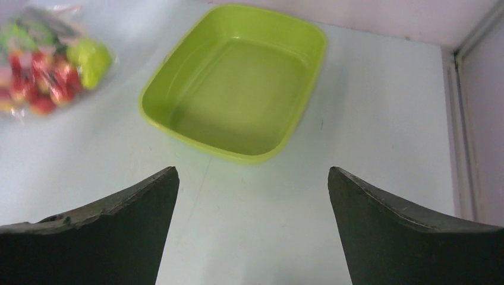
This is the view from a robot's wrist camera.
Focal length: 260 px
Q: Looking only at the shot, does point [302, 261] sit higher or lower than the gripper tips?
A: lower
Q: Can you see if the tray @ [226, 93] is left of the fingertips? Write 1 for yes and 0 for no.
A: 1
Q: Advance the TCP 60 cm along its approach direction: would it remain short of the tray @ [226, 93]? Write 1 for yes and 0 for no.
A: 0
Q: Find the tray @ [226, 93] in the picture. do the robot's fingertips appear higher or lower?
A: lower
